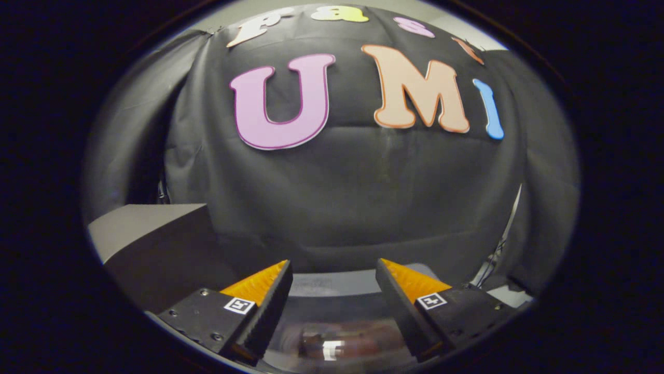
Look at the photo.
Question: At what distance from the camera does pixel <460, 99> appear?
A: 65.6 cm B: 8.5 cm C: 33.2 cm D: 16.8 cm
Answer: C

Question: At what distance from the camera does the booth wall @ <343, 197> appear?
A: 42.8 cm B: 95.4 cm C: 63.9 cm D: 28.7 cm
Answer: A

Question: At what distance from the camera does pixel <425, 94> appear?
A: 54.8 cm B: 32.4 cm C: 19.1 cm
Answer: B

Question: At what distance from the camera does pixel <282, 216> appear?
A: 7.1 cm B: 13.1 cm C: 45.1 cm D: 24.3 cm
Answer: C

Question: At what distance from the camera does pixel <280, 205> appear?
A: 85.7 cm B: 166.8 cm C: 44.0 cm
Answer: C

Question: At what distance from the camera does pixel <323, 250> appear?
A: 7.8 cm B: 48.2 cm C: 14.3 cm D: 26.3 cm
Answer: B

